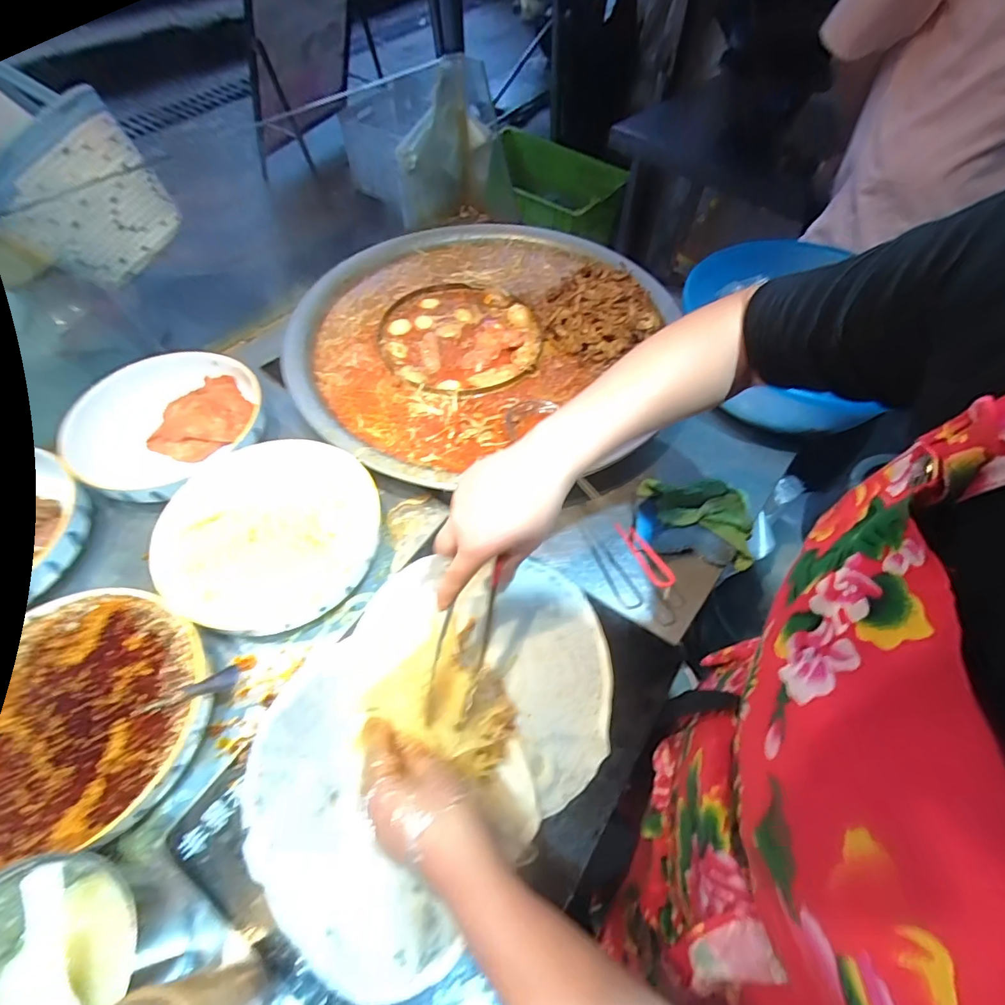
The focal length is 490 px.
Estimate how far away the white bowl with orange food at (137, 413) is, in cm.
64.9
